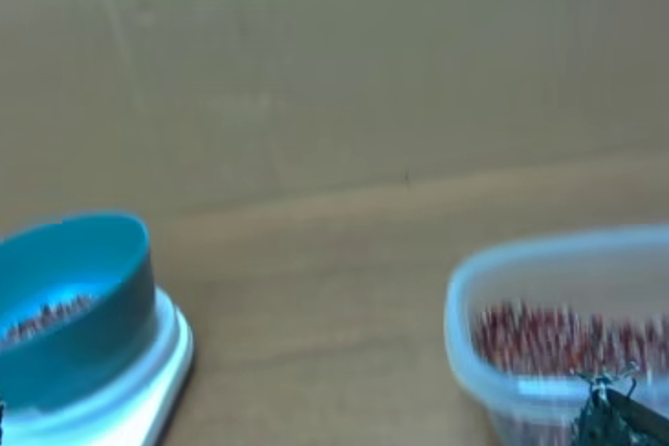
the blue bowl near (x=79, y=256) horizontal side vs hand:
left
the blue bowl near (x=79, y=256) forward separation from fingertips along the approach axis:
32.8 cm
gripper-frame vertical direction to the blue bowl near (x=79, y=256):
down
